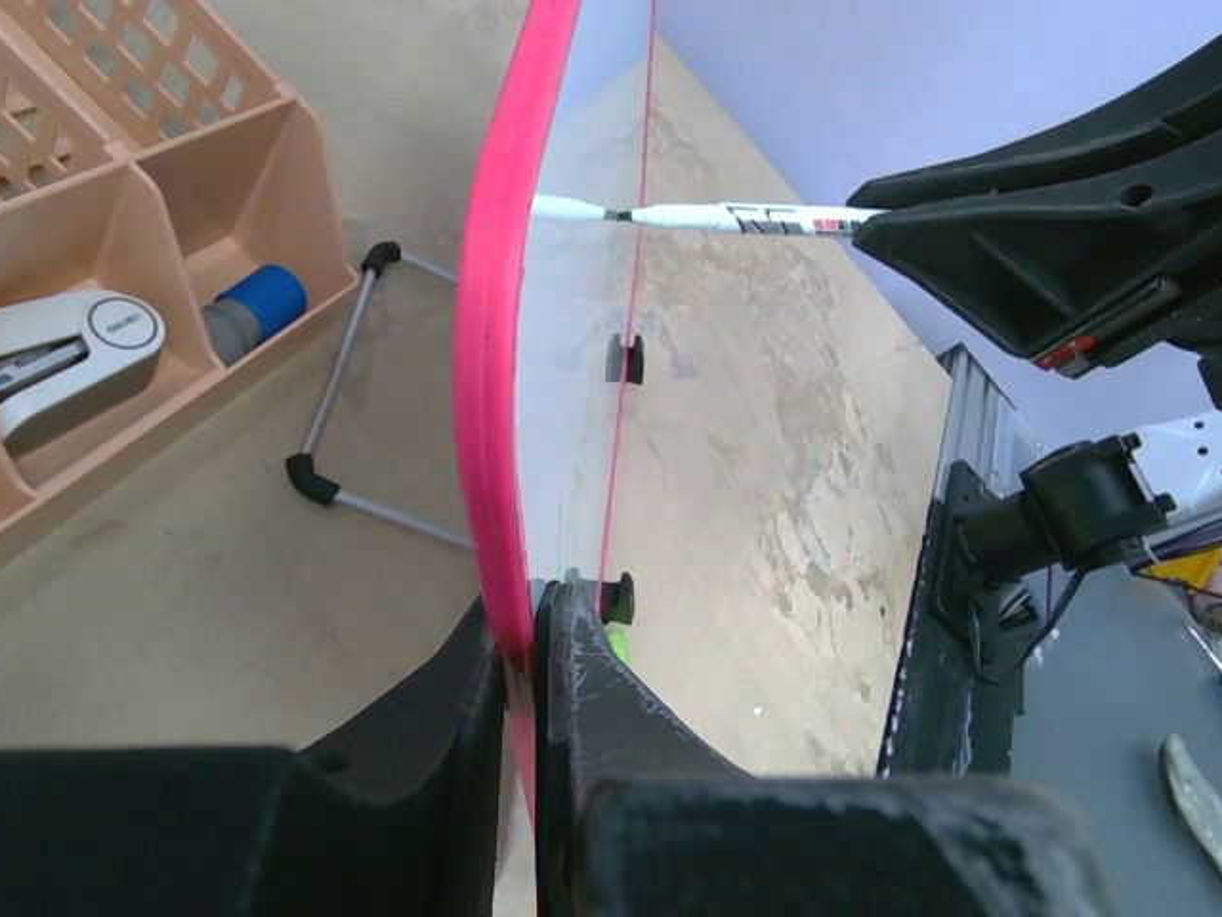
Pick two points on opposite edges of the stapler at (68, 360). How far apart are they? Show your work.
Actual span ~ 3.9 cm
Edge pixels: (36, 301), (97, 414)
Span in pixels = sqrt((97 - 36)**2 + (414 - 301)**2) = 128 px
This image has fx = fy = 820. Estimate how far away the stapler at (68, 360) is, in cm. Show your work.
Depth = focal length * actual span / span in pixels = 820 * 3.9 / 128 = 25.0 cm
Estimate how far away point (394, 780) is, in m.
0.067
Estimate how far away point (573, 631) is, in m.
0.115
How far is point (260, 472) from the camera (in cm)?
33.7
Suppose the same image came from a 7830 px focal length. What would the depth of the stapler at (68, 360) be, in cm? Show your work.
Depth = focal length * actual span / span in pixels = 7830 * 3.9 / 128 = 238.6 cm
